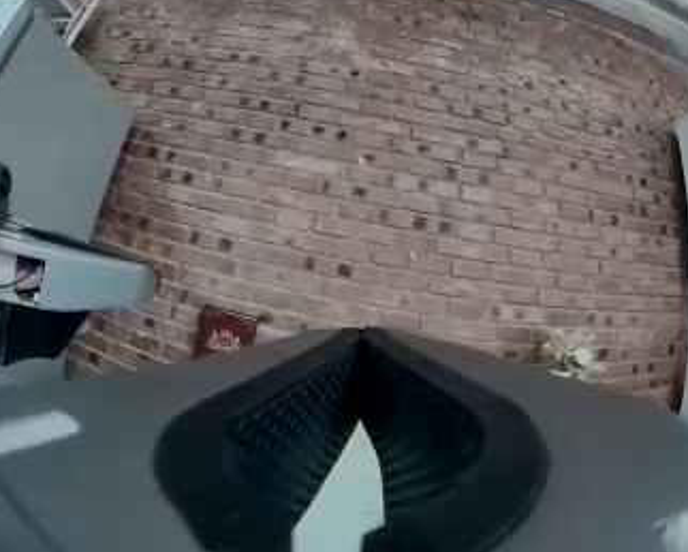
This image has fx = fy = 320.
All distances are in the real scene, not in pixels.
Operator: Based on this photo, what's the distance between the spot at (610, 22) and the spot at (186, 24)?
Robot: 1.938m
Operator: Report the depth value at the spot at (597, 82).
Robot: 0.917m
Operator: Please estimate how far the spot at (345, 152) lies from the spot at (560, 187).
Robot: 0.740m
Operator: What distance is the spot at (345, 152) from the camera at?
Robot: 0.937m
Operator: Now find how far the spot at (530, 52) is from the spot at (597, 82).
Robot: 0.321m
